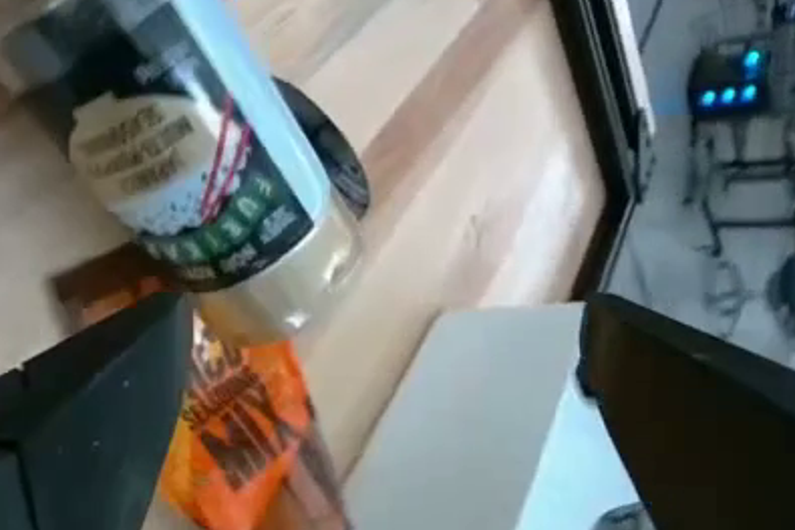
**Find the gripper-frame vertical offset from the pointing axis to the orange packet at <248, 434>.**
down 0.089 meters

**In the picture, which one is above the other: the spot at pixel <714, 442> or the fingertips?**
the fingertips

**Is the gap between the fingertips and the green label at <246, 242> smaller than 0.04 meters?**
no

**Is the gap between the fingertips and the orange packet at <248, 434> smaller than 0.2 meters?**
yes

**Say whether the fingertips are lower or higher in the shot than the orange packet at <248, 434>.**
higher

